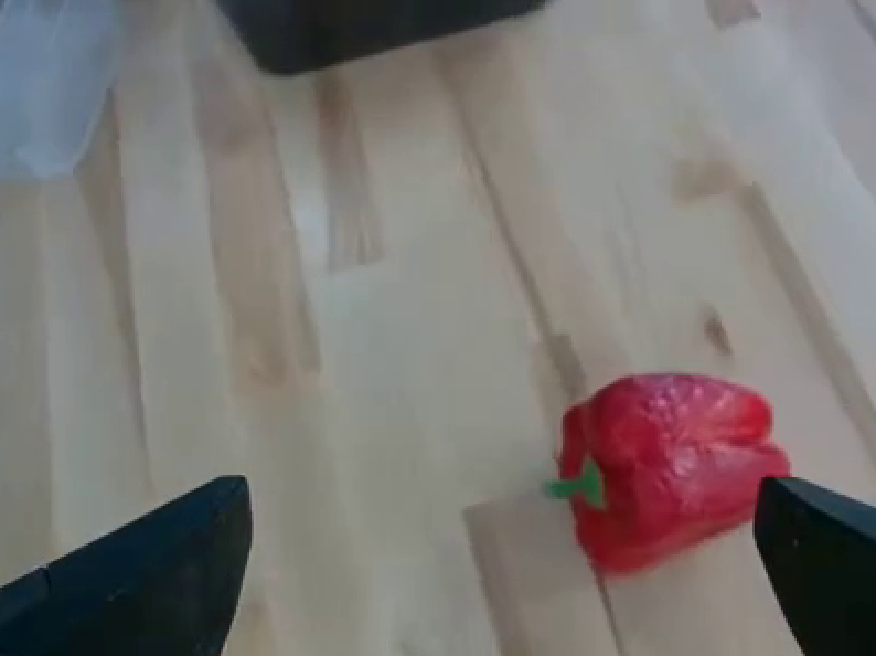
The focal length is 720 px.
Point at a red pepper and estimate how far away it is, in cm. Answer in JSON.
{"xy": [669, 453], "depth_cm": 24.2}
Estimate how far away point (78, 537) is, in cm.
32.1
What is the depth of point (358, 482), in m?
0.31
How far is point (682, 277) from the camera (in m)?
0.33
